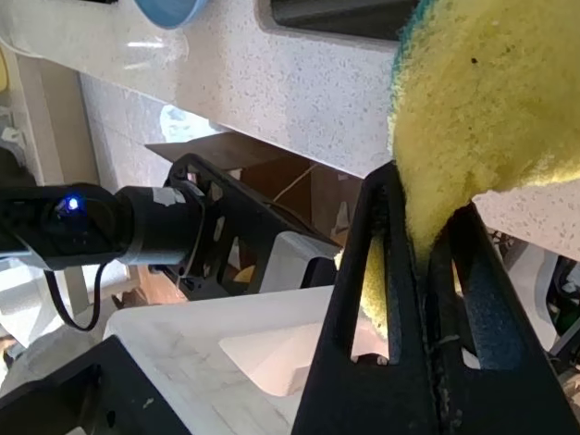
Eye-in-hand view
From the viewpoint, the spot at pixel (282, 231) is farther than the spot at pixel (404, 192) by approximately 498 mm.
Of the spot at pixel (205, 278) and the spot at pixel (18, 170), the lower depth value goes to the spot at pixel (205, 278).
The spot at pixel (364, 140) has a depth from the camera of 456 mm.
The z-distance from the camera to the spot at pixel (292, 242) is 599 mm.
As far as I can tell, the spot at pixel (309, 77) is 493 mm from the camera.
The segment joining the spot at pixel (364, 140) and the spot at pixel (205, 278) has a length of 319 mm.
distance from the spot at pixel (292, 242) to the spot at pixel (18, 170) is roughly 1025 mm
